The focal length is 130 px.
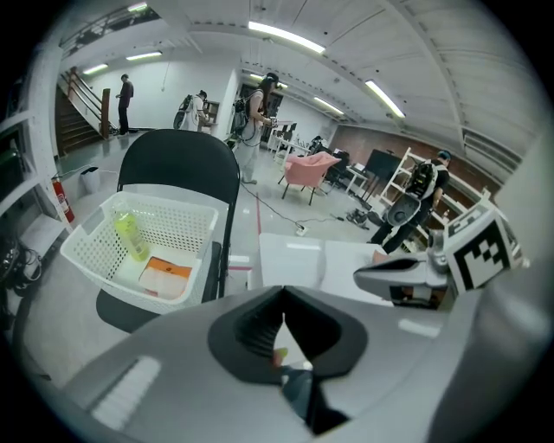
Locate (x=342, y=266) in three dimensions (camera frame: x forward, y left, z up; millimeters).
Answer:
(594, -302, -227)

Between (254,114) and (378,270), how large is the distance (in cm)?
178.8

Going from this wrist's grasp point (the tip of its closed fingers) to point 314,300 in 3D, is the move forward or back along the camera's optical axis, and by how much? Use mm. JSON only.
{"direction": "back", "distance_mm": 36}

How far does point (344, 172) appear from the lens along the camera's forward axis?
13.705ft

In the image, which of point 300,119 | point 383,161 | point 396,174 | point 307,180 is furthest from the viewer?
point 300,119

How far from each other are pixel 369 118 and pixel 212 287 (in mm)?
6256

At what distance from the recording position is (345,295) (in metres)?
0.464

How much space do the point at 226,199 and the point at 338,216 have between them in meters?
2.113

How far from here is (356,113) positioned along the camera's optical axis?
3.757 m

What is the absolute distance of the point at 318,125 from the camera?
4916 millimetres

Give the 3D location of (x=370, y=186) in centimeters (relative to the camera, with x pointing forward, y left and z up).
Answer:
(352.5, -275.2, 108.7)

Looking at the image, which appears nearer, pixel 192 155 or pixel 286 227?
pixel 192 155

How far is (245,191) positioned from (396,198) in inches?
144.80

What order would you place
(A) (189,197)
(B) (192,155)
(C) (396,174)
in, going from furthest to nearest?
(C) (396,174) → (A) (189,197) → (B) (192,155)

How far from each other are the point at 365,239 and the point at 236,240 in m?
1.904

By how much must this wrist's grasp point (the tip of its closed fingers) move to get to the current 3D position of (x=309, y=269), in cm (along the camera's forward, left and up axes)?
(40.9, -10.9, -14.8)

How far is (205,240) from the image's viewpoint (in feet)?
0.788

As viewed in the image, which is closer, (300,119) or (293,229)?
(293,229)

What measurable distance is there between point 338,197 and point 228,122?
182.14 inches

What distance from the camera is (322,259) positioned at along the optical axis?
0.593m

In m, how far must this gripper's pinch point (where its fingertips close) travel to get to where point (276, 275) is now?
0.367

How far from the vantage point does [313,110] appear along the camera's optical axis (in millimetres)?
4451

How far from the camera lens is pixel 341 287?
1.609 feet

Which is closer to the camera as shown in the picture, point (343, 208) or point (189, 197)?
point (189, 197)

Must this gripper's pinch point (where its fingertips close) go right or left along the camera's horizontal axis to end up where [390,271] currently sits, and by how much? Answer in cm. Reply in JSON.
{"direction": "right", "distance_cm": 12.7}

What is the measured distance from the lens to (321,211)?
2087 mm

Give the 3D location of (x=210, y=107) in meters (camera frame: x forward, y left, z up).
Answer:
(2.516, 1.847, 2.987)
